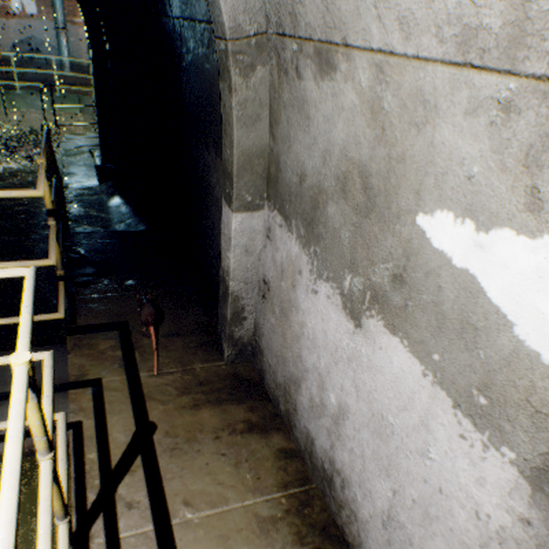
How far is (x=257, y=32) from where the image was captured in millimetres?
2493

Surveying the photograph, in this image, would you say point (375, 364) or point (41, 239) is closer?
point (375, 364)

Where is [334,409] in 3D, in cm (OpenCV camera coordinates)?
(32, 74, 230)

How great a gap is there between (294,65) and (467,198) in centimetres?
130

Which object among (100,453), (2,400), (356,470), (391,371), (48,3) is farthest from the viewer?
(48,3)

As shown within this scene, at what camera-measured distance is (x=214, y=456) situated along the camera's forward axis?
2.66 metres

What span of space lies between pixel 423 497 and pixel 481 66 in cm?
148

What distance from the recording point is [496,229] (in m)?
1.28

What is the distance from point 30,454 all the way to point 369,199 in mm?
2482

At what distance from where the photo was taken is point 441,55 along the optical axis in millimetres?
1369

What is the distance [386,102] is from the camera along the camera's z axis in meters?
1.66

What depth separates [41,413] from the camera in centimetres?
158

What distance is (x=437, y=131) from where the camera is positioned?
1450mm

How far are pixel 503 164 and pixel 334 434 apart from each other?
161cm

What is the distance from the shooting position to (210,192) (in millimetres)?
4243

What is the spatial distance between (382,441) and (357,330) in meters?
0.51

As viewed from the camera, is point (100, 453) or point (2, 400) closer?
point (100, 453)

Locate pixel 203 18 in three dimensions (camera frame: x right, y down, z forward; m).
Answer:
(-0.54, -1.88, 3.56)

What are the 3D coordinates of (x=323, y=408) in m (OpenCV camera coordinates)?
(0.27, 0.77, 2.42)

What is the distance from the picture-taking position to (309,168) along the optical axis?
232cm

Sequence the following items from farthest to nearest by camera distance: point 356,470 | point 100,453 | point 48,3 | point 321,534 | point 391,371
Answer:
point 48,3, point 100,453, point 321,534, point 356,470, point 391,371

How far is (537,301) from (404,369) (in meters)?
0.66
